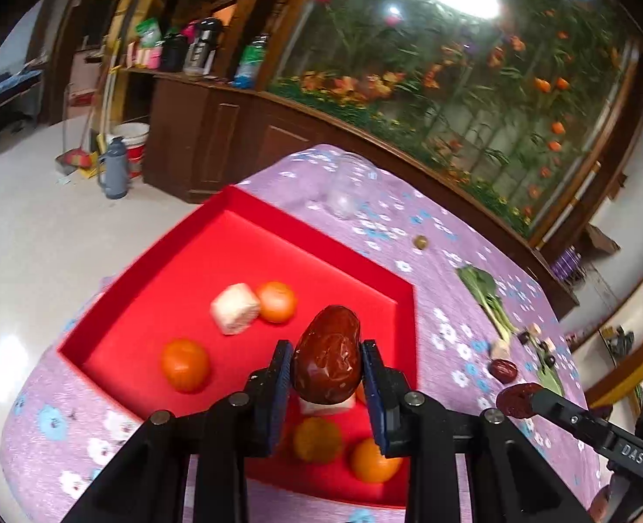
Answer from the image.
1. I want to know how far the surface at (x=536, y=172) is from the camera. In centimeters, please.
111.2 centimetres
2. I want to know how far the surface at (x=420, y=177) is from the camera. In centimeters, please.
125.3 centimetres
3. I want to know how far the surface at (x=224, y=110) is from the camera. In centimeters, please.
117.4 centimetres
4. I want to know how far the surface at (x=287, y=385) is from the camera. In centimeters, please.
9.9 centimetres
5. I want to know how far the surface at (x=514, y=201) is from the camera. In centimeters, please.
124.5 centimetres
